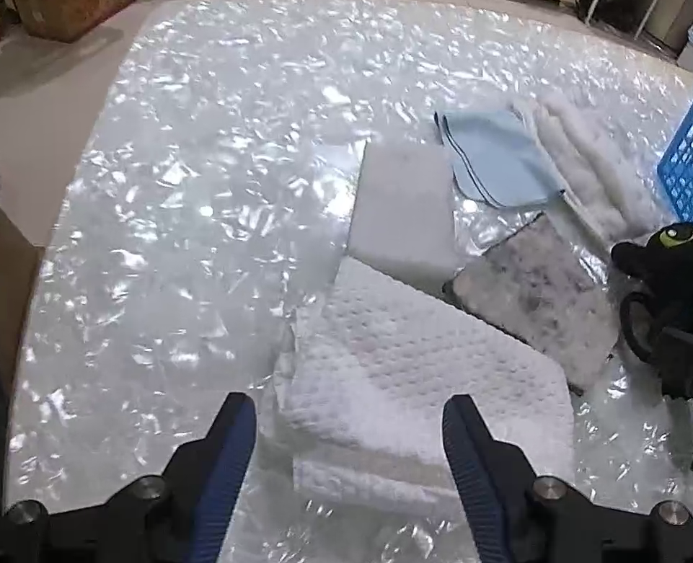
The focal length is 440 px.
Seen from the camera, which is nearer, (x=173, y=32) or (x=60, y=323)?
(x=60, y=323)

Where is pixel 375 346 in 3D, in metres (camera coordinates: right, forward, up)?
(0.012, 0.177, -0.026)

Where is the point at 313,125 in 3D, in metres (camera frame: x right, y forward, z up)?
(-0.023, 0.292, 0.108)

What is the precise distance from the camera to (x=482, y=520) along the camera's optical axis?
7.6 centimetres

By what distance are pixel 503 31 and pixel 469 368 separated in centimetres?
39.4

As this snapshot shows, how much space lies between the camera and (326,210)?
0.258 metres

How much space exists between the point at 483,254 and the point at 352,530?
6.35 inches

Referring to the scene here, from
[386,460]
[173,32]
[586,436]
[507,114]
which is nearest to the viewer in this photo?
[386,460]

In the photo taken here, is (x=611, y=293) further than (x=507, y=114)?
No

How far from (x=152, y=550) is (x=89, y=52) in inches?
55.23

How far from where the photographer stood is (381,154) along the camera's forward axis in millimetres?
257

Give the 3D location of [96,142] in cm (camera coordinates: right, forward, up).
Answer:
(-17.9, 27.1, 10.1)

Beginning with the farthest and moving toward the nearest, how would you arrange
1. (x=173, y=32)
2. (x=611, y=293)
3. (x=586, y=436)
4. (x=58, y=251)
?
(x=173, y=32), (x=611, y=293), (x=58, y=251), (x=586, y=436)

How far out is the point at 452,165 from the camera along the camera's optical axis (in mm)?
259

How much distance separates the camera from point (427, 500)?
153 millimetres

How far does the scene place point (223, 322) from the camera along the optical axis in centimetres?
21.9

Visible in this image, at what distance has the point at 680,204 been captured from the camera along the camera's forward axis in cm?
28.4

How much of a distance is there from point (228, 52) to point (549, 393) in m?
0.345

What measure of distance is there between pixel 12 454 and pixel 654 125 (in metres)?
0.584

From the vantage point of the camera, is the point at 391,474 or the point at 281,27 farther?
the point at 281,27

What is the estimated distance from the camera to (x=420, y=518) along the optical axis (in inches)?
7.13

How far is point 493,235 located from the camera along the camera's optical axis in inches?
10.27

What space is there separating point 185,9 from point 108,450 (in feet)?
1.341
